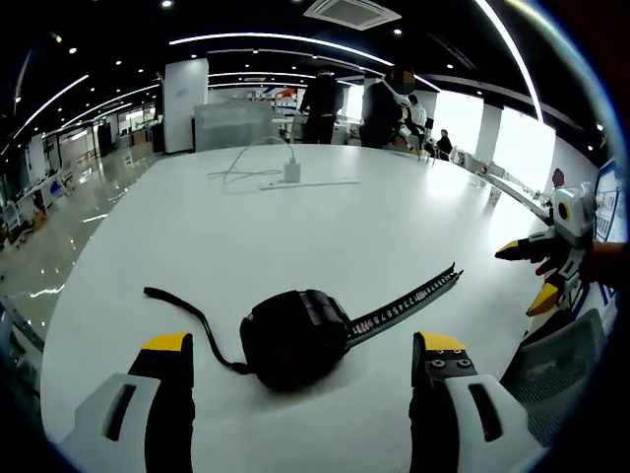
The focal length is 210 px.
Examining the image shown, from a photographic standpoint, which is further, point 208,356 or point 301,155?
point 301,155

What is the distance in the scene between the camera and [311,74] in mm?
5149

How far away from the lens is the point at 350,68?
4581 mm

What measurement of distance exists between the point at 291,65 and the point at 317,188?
21.298 feet

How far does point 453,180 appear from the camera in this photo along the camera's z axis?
0.92 meters

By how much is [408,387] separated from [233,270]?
26.3 cm

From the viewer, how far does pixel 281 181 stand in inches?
21.98

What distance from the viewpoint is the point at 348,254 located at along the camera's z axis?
32.5 cm

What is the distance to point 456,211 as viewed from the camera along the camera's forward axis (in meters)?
0.55

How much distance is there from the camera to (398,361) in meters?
0.18

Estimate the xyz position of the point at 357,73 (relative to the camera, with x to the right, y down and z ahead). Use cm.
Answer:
(150.7, -522.8, 495.7)

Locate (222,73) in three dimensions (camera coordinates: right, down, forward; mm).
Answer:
(-2537, -4772, 4218)

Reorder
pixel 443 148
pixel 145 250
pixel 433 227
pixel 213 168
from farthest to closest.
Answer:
pixel 443 148, pixel 213 168, pixel 433 227, pixel 145 250

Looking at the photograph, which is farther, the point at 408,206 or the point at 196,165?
the point at 196,165

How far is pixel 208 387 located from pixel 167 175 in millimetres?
698

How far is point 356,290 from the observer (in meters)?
0.27

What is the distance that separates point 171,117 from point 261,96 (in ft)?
9.72
